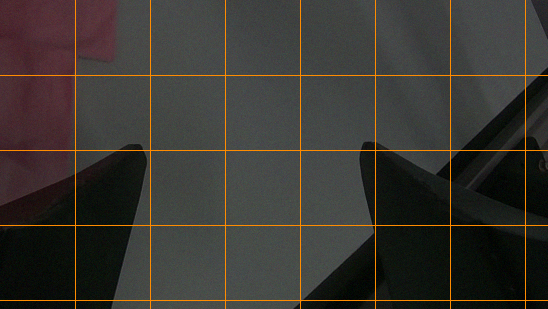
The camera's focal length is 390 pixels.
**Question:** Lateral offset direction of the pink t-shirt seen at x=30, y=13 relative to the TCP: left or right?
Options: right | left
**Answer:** left

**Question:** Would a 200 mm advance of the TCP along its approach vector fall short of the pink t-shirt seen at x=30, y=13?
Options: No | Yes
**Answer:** No

